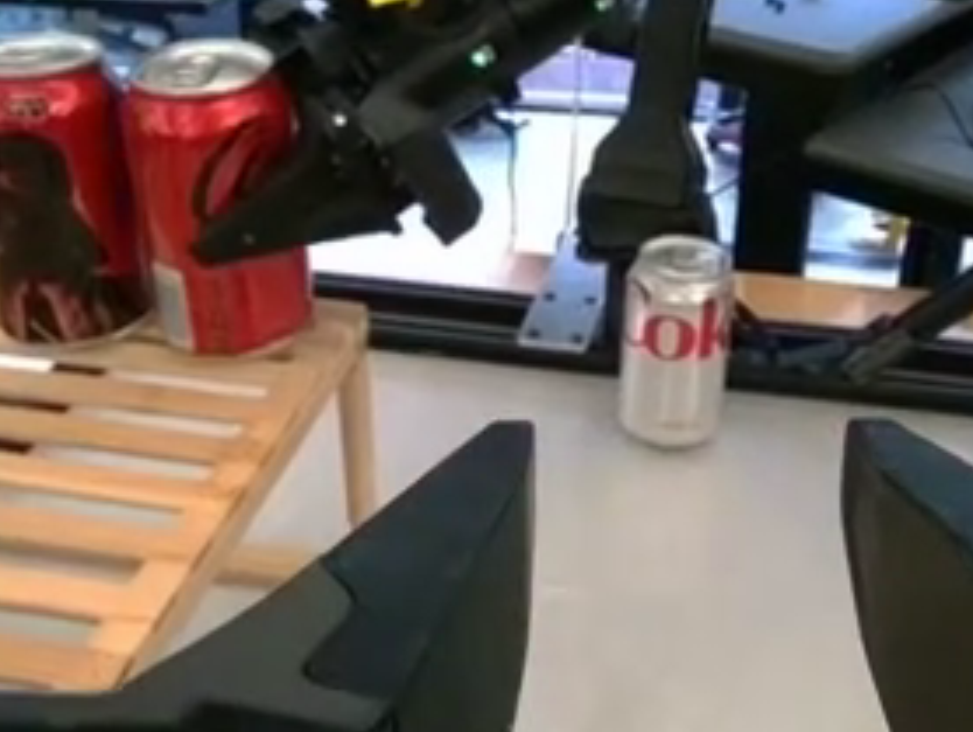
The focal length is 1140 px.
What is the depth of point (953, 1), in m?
1.169
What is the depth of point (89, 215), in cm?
44.9
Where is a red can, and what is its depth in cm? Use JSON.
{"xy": [50, 180], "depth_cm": 43.8}
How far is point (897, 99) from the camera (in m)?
1.106
